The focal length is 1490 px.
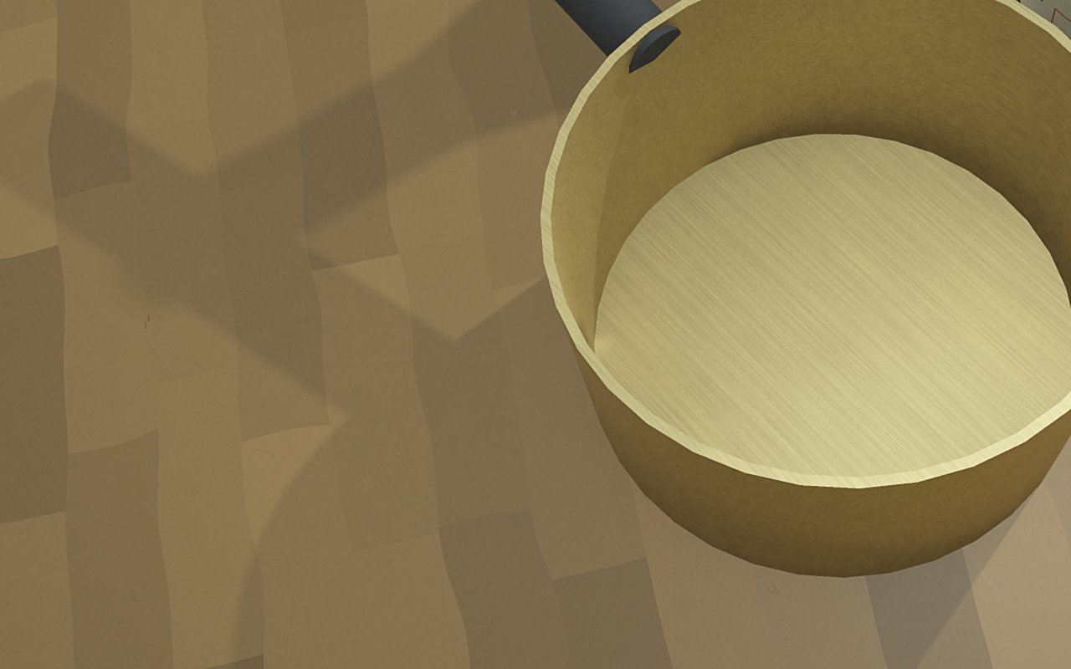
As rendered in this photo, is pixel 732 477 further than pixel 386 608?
No

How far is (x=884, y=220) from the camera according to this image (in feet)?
1.70

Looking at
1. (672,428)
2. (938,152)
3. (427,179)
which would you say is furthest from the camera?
(427,179)

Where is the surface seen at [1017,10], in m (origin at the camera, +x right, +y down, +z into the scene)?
(0.141, -0.095, 0.438)

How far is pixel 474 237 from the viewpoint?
0.54 m

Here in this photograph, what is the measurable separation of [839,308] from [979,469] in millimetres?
126

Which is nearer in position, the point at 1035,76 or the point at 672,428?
the point at 672,428

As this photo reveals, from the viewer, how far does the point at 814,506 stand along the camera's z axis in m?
0.40

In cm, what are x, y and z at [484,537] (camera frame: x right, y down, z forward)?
(-1.7, 6.7, 49.5)

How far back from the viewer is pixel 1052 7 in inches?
18.83

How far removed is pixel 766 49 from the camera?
489 mm

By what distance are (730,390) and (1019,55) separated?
0.458 feet

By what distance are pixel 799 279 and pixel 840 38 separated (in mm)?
82

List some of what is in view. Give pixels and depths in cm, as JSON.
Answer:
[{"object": "pot", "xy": [821, 268], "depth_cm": 51.3}]

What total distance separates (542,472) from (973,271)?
0.16 m

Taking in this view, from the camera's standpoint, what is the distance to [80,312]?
0.56 m

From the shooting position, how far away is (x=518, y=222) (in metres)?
0.54

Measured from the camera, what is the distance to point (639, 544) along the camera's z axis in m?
0.49
